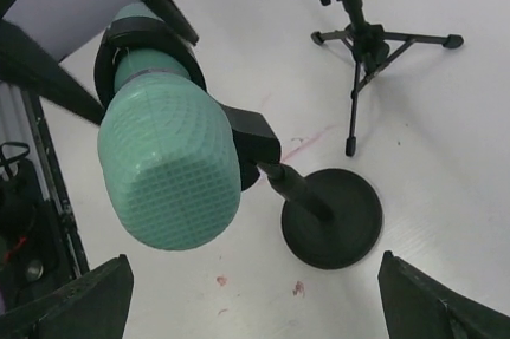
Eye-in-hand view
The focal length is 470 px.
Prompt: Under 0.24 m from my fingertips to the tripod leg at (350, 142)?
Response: no

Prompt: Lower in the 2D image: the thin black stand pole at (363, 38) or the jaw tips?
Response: In the 2D image, the jaw tips appear lower than the thin black stand pole at (363, 38).

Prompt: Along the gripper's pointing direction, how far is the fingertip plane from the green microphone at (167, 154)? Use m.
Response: Roughly 0.020 m.

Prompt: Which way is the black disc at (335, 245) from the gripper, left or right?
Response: From what I can see, right.

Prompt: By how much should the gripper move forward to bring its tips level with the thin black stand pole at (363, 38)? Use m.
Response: 0.353 m forward.

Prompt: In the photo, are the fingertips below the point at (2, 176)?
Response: Yes.

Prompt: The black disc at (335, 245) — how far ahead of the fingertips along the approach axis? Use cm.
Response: The black disc at (335, 245) is 20.4 cm ahead.

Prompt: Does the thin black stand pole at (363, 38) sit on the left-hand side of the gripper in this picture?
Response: no

